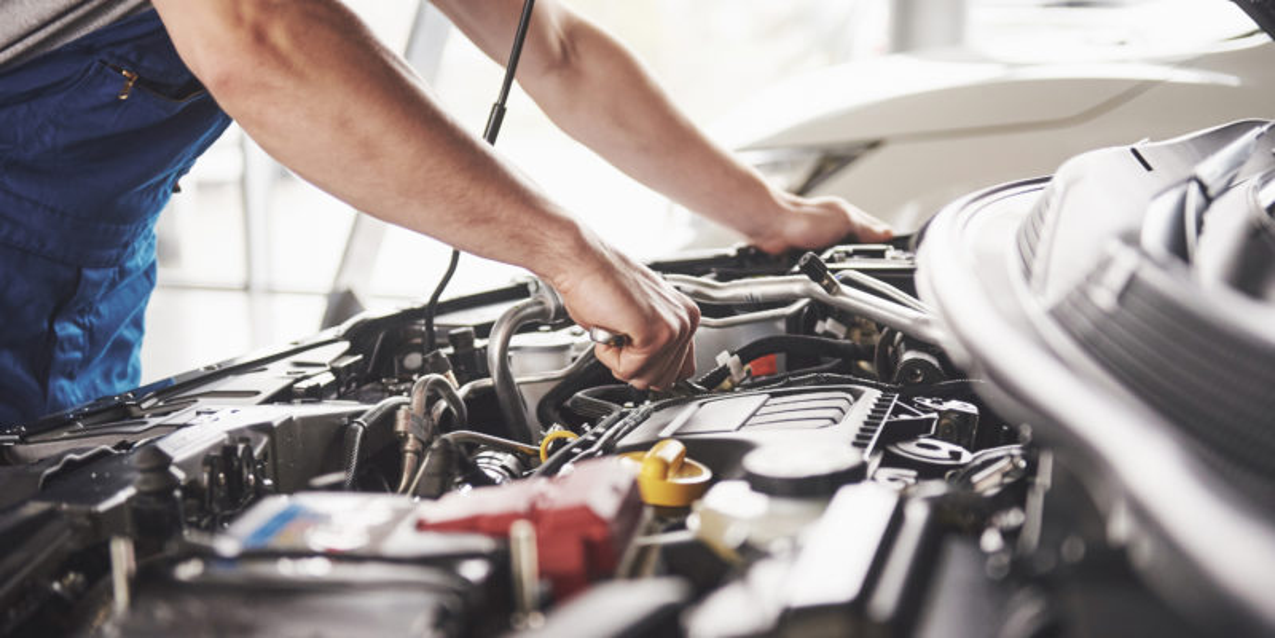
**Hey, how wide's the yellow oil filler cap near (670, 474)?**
It measures about 6 cm.

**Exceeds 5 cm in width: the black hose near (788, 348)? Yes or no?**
no

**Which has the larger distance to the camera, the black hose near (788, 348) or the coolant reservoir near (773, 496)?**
The farther one is the black hose.

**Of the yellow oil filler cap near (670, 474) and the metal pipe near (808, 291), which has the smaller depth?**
The yellow oil filler cap is nearer the lens.

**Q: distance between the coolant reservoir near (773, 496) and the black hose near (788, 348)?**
Roughly 61 cm in a straight line.

